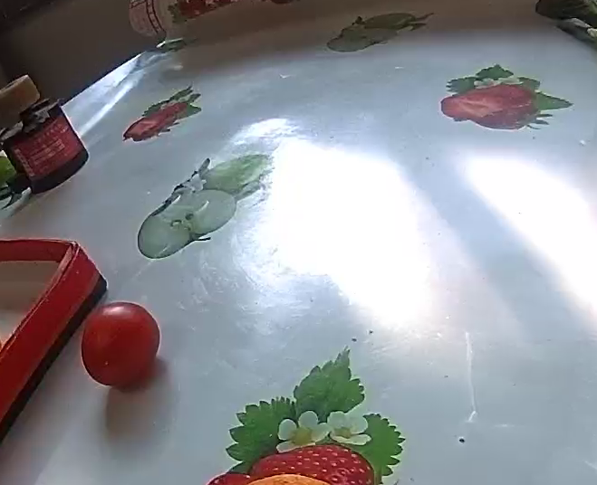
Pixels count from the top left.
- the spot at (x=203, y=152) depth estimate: 0.37 meters
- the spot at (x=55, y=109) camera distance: 0.42 meters
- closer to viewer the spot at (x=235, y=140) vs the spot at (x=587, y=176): The spot at (x=587, y=176)
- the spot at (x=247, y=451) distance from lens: 0.17 meters
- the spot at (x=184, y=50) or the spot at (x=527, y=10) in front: The spot at (x=527, y=10)
